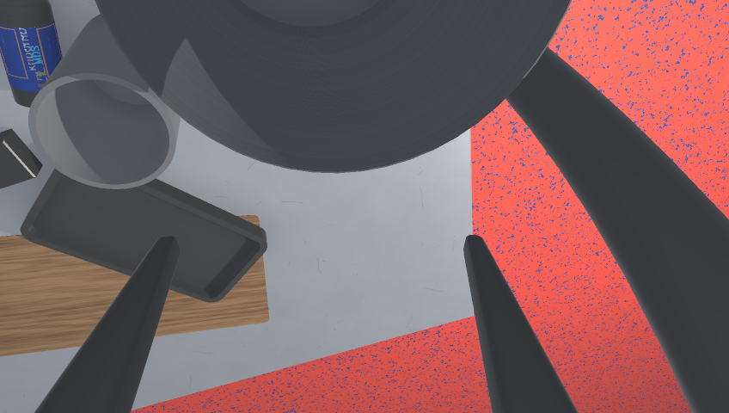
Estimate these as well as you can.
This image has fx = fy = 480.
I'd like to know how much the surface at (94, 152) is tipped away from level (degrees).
90°

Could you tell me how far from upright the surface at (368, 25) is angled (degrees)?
16°

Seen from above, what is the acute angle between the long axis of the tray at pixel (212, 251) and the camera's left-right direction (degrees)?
42°

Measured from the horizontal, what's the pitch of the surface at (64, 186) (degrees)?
0°

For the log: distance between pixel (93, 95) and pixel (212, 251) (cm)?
22.8 cm

